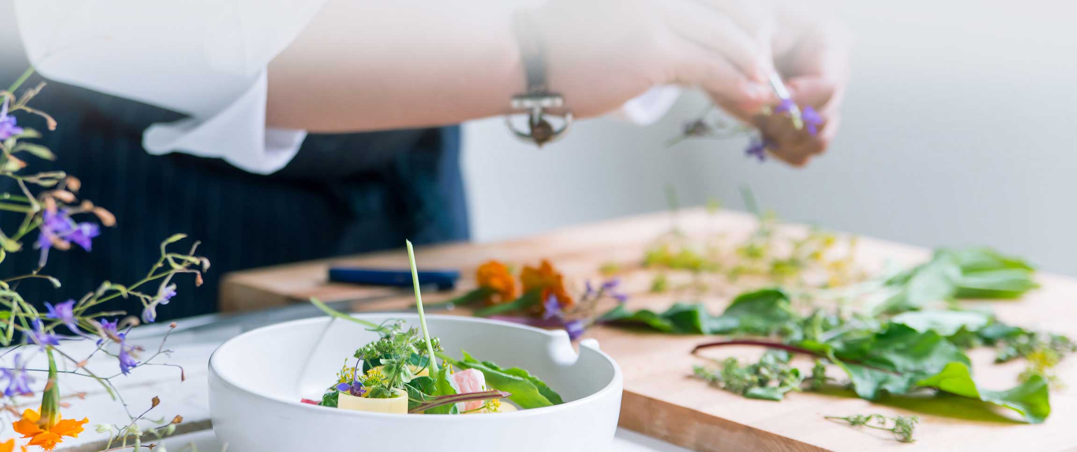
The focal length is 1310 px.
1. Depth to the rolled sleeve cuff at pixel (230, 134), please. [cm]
79.2 cm
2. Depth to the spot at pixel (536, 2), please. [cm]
84.1 cm
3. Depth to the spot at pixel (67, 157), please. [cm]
117.1 cm
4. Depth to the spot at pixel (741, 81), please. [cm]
86.6 cm
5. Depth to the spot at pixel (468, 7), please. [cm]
80.1 cm
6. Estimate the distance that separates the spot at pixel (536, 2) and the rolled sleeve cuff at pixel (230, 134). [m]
0.211 m
